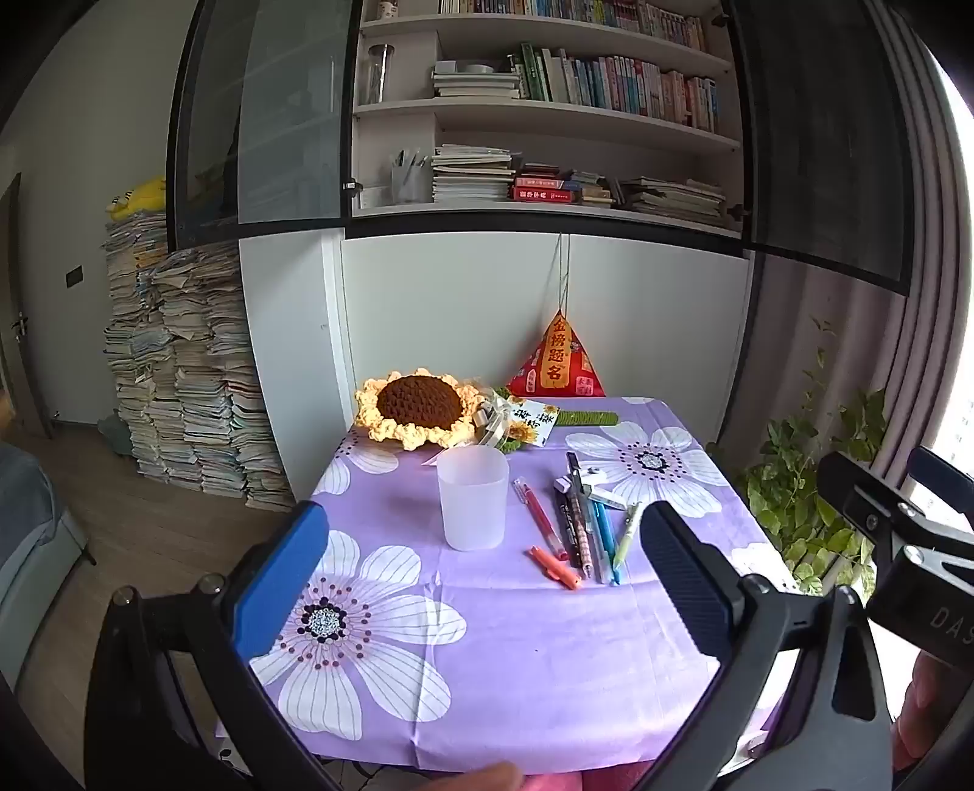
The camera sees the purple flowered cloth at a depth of 26.3 cm.
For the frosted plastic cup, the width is 6.5 cm.
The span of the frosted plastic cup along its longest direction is 11.3 cm.
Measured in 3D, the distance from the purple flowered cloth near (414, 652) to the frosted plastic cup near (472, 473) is 19.6 cm.
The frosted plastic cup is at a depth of 39.5 cm.
